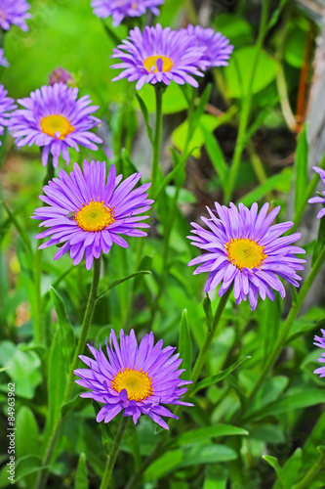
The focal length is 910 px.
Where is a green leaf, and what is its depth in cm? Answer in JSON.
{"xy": [55, 382], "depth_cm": 40.1}
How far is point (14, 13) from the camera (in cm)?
43.8
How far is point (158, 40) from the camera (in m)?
0.392
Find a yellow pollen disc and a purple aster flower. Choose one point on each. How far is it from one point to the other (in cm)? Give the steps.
Yellow pollen disc: pixel (245, 252), depth: about 31.9 cm
Purple aster flower: pixel (92, 211), depth: about 32.1 cm
Gap across the image: about 5.6 cm
Depth gap = 32.1 - 31.9 = 0.2 cm
Total distance = sqrt(gap across the image^2 + depth gap^2) = sqrt(5.6^2 + 0.2^2) = 5.6 cm
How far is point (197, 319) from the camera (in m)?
0.463
